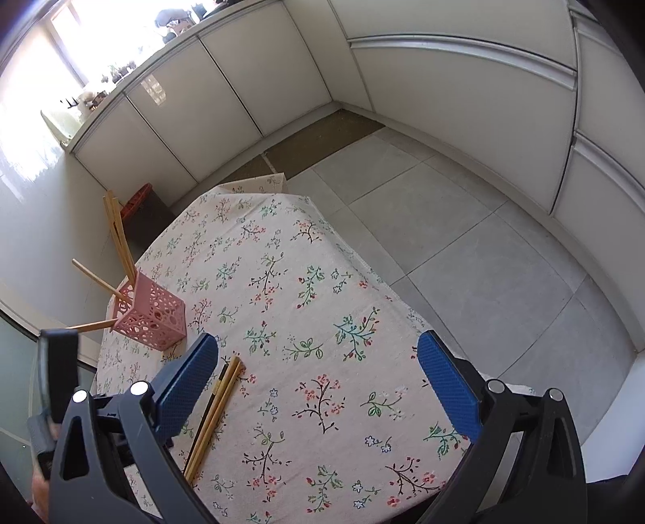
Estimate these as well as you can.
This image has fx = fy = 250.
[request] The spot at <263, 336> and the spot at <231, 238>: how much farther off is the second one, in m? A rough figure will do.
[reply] Around 0.13 m.
